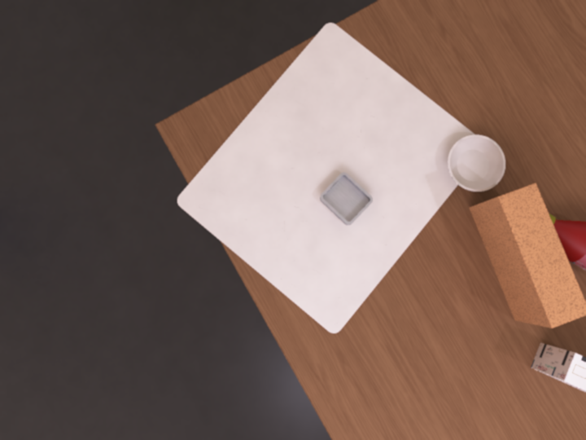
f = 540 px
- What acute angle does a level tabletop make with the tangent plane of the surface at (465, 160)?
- 0°
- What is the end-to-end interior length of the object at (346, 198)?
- 0.062 metres
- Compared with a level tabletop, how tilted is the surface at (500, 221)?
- 90°
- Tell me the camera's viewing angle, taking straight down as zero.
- 6°
